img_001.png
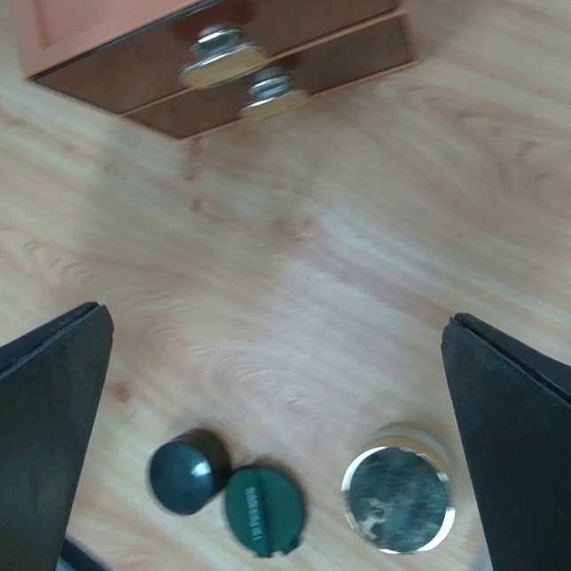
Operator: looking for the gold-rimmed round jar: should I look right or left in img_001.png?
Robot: Right
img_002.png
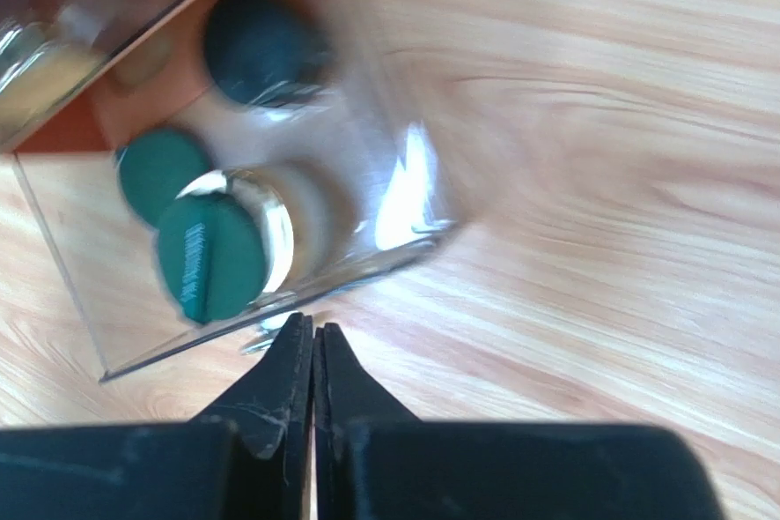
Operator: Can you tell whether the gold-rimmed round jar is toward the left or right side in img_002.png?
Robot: Left
